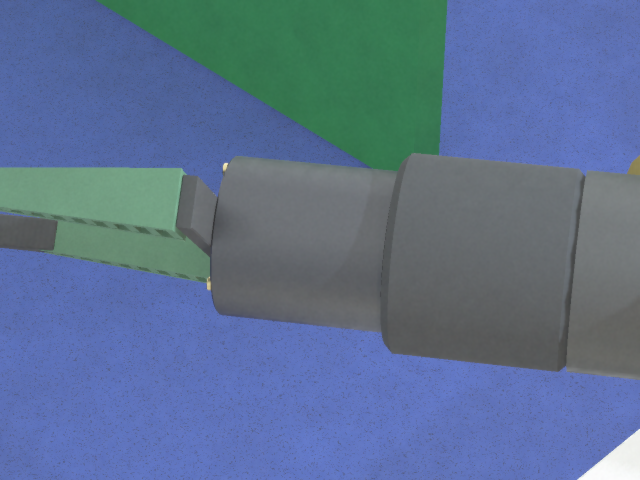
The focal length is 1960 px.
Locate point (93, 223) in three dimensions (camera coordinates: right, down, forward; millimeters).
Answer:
(-79, -6, 687)

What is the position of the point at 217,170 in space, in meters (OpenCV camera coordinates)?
(-0.115, -0.078, 2.207)

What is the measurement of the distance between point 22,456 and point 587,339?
1257 mm

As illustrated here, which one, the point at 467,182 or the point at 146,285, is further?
the point at 146,285

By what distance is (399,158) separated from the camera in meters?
2.160

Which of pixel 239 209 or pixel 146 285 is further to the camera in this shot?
pixel 146 285

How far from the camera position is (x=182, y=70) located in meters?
2.356

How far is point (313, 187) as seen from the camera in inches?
27.66

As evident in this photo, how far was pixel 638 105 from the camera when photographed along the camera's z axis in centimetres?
230.5

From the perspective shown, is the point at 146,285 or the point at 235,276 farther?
the point at 146,285

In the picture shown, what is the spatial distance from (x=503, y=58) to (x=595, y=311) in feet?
5.663

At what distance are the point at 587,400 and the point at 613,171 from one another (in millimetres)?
372

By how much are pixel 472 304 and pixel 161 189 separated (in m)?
0.115

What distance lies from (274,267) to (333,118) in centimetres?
152.4

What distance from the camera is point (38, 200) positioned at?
0.684 metres

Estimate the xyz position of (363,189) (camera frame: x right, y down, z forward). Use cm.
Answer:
(1.6, -1.8, 70.1)

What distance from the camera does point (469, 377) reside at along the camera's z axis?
6.405 feet

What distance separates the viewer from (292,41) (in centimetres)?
220.3

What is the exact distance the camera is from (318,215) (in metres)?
0.696

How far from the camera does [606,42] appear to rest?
2.405 m

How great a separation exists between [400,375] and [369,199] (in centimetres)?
126.7
